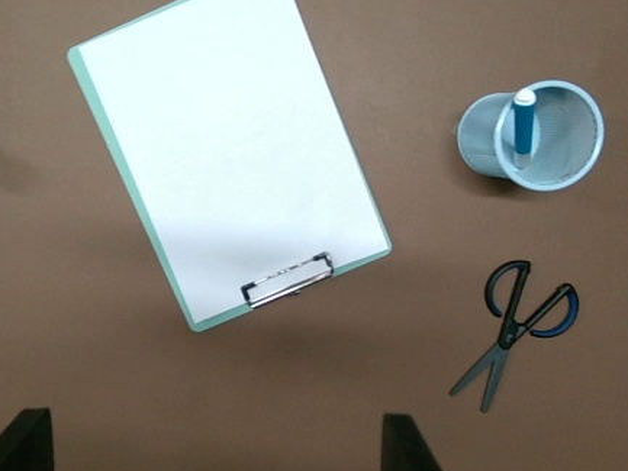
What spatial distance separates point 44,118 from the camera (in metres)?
0.528

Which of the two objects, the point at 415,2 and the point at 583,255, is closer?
the point at 415,2

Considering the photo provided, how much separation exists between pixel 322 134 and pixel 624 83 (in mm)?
298

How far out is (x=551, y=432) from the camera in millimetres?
623

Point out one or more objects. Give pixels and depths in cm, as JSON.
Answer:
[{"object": "blue marker", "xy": [522, 122], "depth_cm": 48.1}]

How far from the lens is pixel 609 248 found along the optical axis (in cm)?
59.7

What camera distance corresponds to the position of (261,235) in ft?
1.843

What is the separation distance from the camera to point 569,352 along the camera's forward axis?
2.003 ft

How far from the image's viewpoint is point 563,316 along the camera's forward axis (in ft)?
1.978

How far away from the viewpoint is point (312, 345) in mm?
586

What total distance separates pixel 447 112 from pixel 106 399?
456 mm

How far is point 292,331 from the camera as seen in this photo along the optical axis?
582mm

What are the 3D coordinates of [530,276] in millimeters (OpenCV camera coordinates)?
(218, 41, 594)

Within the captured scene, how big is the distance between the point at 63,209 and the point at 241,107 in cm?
20.6

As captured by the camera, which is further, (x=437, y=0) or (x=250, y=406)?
(x=250, y=406)

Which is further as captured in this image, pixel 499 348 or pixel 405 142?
pixel 499 348

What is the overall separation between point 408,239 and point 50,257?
364mm

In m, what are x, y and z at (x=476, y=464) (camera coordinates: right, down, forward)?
(0.172, 0.245, 0.622)
